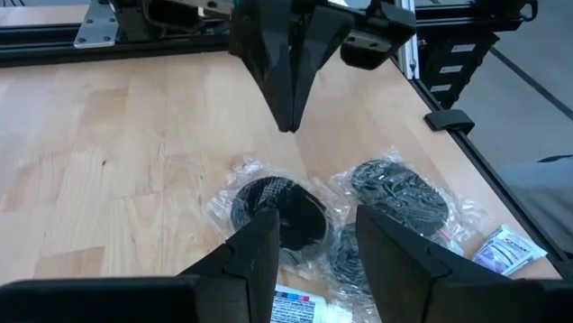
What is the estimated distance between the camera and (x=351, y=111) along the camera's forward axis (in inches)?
14.33

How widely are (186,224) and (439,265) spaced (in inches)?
9.14

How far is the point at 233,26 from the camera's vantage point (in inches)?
7.33

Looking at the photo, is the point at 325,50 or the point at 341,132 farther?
the point at 341,132

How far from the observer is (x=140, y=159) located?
0.985 feet

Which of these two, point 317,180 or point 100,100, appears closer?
point 317,180

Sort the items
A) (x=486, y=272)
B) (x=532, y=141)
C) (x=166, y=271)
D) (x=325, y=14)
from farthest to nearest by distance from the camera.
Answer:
(x=532, y=141)
(x=166, y=271)
(x=325, y=14)
(x=486, y=272)

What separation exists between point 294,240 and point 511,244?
0.616 feet

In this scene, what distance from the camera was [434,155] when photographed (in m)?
0.32

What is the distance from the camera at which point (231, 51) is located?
0.21 meters

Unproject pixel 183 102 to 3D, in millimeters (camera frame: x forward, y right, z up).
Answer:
(359, -127, 73)

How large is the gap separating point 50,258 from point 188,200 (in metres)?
0.11

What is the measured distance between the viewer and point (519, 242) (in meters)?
0.25

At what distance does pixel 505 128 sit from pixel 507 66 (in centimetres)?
66.0

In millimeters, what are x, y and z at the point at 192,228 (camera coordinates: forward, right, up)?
(255, -82, -59)

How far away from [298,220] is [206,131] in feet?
0.51

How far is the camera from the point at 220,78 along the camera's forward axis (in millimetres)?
394

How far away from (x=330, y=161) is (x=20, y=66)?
0.43 meters

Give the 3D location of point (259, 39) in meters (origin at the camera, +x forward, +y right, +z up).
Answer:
(0.182, -0.017, 0.076)

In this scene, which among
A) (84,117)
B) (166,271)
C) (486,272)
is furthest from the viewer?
(84,117)

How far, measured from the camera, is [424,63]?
1.703ft

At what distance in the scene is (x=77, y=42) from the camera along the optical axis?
0.39m
